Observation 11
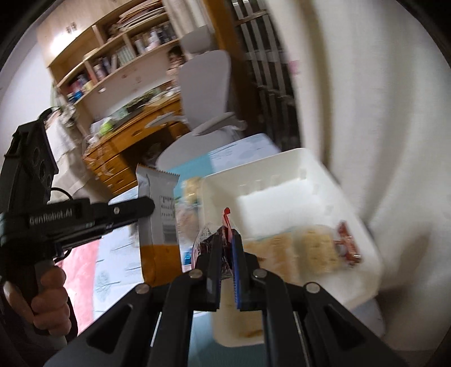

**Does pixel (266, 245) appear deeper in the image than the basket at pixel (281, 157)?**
no

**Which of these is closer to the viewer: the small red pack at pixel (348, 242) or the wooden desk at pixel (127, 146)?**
small red pack

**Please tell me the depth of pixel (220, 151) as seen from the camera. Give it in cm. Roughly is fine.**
57

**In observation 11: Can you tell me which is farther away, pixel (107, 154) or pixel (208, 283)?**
pixel (107, 154)

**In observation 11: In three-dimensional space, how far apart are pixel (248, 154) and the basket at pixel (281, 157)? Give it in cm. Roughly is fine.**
18

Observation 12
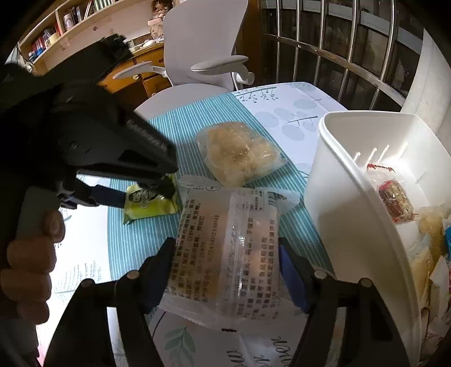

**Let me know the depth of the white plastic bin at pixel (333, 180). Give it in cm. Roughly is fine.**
9

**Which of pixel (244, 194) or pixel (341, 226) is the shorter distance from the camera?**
pixel (341, 226)

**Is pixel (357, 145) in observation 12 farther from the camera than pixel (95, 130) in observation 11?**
no

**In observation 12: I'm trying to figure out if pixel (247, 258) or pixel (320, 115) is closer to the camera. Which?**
pixel (247, 258)

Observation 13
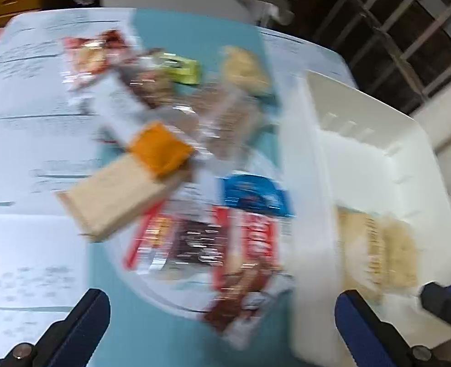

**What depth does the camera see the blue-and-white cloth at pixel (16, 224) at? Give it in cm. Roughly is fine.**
21

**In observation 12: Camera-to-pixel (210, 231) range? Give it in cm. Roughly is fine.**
11

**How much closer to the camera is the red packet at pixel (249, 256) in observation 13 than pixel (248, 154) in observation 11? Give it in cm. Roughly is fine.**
26

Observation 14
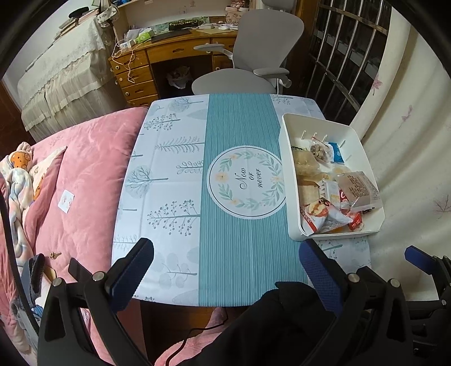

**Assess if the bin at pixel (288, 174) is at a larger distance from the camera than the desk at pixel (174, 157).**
no

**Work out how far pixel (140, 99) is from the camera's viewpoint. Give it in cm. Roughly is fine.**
130

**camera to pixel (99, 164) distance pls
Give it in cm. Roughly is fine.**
62

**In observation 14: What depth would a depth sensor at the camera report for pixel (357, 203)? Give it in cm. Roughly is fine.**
29

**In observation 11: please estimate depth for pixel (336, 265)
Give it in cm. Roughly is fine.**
22

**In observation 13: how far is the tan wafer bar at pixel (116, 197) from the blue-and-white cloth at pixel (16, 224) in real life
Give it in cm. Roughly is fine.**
11

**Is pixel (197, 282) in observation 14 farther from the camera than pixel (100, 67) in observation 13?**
yes

